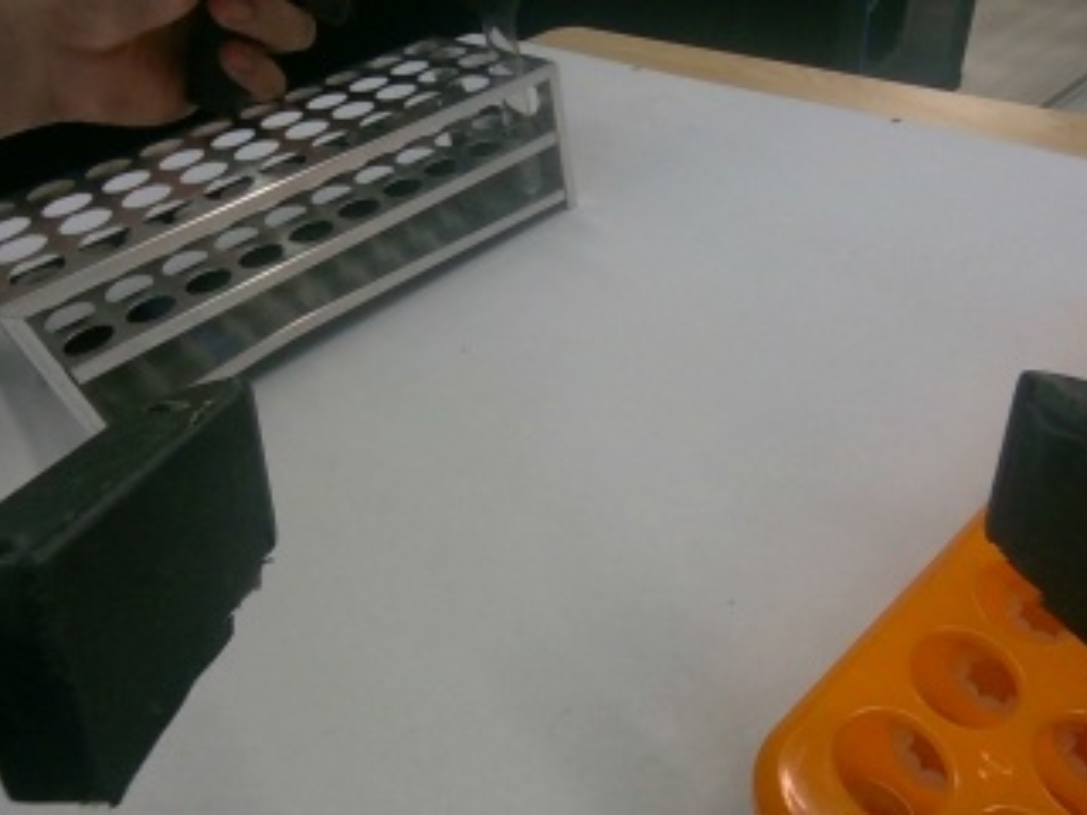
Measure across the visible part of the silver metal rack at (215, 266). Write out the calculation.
Actual span ≈ 23.8 cm
Opposite edges: (7, 329), (557, 122)
Span in pixels = sqrt((557 - 7)^2 + (329 - 122)^2) = 588 px
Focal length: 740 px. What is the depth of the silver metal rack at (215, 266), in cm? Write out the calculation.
Depth = focal length * actual span / span in pixels = 740 * 23.8 / 588 = 30.0 cm
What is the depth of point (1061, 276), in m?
0.29
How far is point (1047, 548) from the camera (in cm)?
7.8
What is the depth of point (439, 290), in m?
0.34
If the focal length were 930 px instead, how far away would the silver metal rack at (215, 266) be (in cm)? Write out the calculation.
Depth = focal length * actual span / span in pixels = 930 * 23.8 / 588 = 37.6 cm
